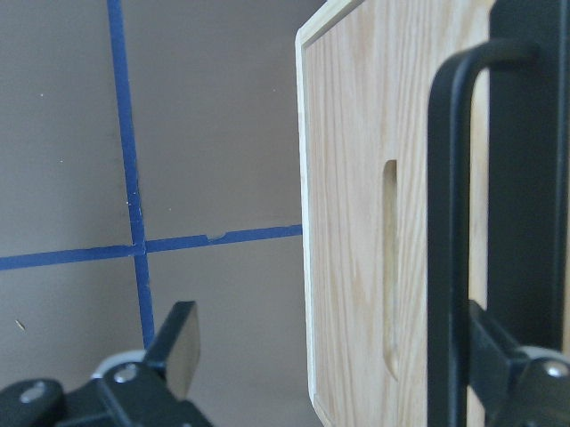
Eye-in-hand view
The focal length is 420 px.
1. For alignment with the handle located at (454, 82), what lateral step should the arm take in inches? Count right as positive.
+1.5
